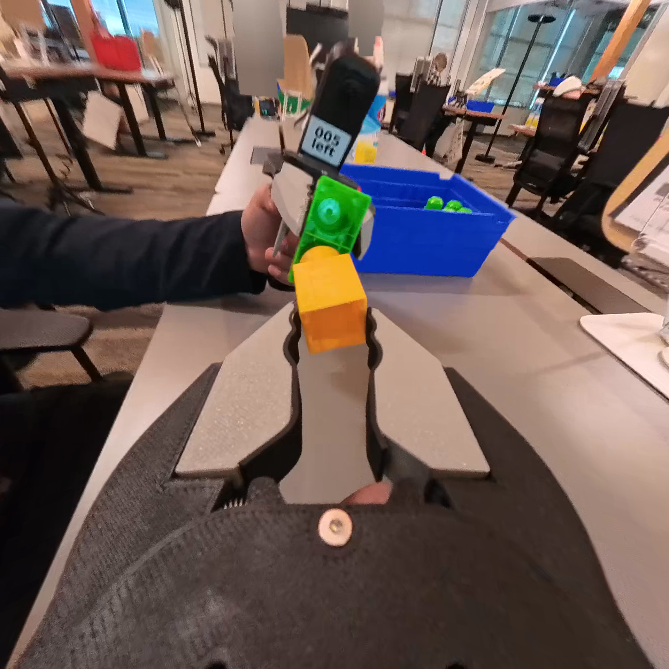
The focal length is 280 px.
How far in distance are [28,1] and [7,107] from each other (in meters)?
2.643

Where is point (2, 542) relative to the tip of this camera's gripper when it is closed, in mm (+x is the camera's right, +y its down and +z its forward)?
(-319, 214, 117)

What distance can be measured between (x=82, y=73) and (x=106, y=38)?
1.809 meters

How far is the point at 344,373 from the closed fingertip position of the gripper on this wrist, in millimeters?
142

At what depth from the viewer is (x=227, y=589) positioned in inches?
1.67

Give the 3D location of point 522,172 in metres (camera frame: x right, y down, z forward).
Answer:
(1.782, -1.534, 2.666)

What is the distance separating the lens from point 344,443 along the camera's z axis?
0.229 meters

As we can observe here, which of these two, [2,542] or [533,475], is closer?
[533,475]

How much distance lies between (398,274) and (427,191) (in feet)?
0.722

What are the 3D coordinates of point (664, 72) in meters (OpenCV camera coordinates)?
(5.004, -3.973, 4.259)

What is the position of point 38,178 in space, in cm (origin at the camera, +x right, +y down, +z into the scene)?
(-257.9, -135.4, 244.3)

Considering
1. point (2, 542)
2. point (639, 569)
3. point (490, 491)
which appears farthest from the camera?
point (2, 542)

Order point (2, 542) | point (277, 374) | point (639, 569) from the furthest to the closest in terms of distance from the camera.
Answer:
point (2, 542) > point (639, 569) > point (277, 374)

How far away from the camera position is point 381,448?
7.0cm

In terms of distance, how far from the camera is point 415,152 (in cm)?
123.1

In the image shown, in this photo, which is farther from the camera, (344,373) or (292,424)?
(344,373)

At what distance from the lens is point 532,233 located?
0.638 meters

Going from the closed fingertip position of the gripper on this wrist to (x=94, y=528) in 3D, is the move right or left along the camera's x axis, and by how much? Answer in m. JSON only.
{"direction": "left", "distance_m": 0.045}

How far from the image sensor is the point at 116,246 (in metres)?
0.305

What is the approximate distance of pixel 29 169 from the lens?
2.559 m

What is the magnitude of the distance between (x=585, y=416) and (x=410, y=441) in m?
0.310

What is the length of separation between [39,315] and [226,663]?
0.623 m

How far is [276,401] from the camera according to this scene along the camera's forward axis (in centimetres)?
7.9

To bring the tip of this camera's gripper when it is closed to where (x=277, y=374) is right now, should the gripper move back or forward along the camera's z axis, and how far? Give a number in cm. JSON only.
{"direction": "back", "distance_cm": 6.3}

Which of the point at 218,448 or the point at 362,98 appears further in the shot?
the point at 362,98

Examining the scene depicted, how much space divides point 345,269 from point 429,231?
0.294 m

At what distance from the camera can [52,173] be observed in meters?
1.562
